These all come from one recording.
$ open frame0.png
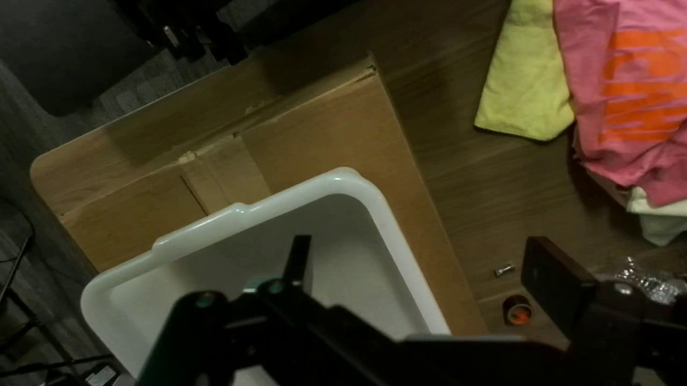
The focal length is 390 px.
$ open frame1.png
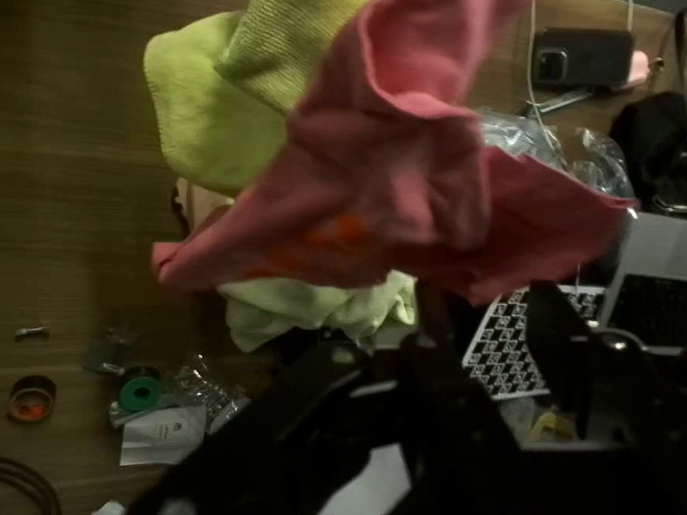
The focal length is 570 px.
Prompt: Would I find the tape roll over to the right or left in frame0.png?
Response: right

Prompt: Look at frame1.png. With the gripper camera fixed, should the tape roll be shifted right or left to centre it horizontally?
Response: right

